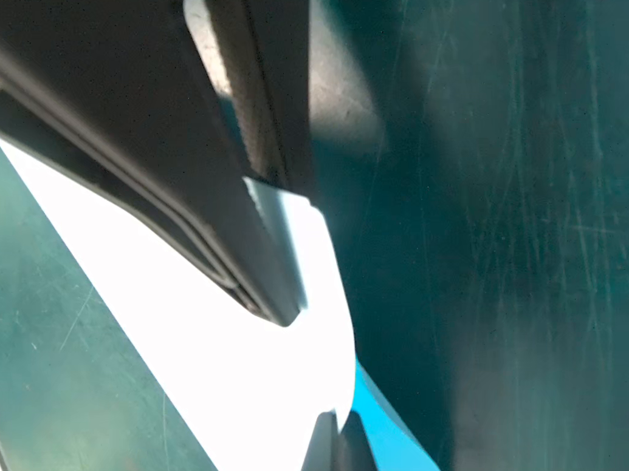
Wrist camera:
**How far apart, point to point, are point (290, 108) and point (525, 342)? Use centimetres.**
Roughly 9.8 centimetres in a straight line.

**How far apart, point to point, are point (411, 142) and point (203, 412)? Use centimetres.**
Roughly 13.5 centimetres in a straight line.

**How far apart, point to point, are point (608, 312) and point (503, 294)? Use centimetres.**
Roughly 2.6 centimetres in a straight line.

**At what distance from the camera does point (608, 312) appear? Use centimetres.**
Maybe 11.1 centimetres.

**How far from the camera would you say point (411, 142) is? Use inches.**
Roughly 4.9 inches.

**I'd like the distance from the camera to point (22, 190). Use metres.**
0.215 metres.

